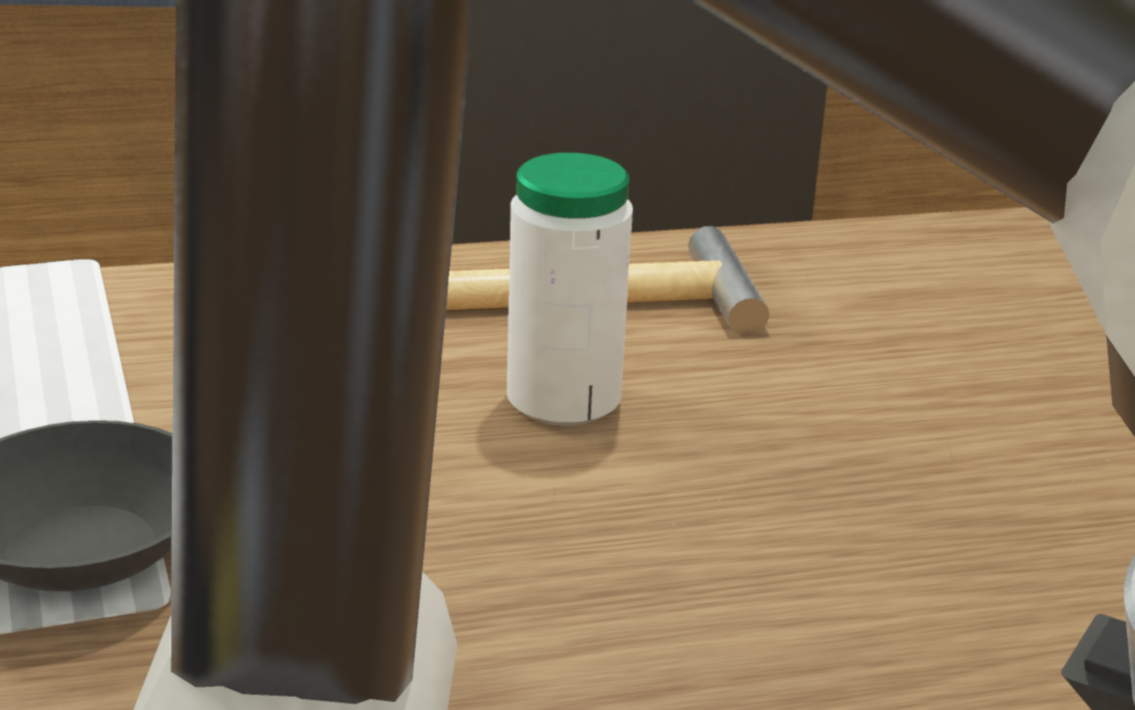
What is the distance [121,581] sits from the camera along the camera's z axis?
0.839m

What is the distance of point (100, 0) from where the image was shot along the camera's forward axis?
3731mm

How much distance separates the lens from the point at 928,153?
3.148 metres

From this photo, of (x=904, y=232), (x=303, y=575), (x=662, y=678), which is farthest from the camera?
(x=904, y=232)

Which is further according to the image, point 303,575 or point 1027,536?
point 1027,536

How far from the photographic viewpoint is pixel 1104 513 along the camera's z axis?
3.044 ft

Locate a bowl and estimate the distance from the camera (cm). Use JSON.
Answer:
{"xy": [83, 503], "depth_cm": 88.8}

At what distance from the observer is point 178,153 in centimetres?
44.5

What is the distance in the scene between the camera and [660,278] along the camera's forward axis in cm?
111.6

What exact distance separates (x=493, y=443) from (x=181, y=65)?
551 mm

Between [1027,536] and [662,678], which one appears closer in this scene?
[662,678]

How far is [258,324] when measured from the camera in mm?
446

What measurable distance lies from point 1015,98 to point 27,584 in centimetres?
57.2

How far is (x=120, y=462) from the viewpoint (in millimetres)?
896

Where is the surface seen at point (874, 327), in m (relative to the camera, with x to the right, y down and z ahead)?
(0.197, -0.017, 1.111)

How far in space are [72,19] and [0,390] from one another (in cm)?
284.3

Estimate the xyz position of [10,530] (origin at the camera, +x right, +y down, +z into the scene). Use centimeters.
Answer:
(-27.7, 8.7, 86.3)

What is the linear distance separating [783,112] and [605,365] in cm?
134.5
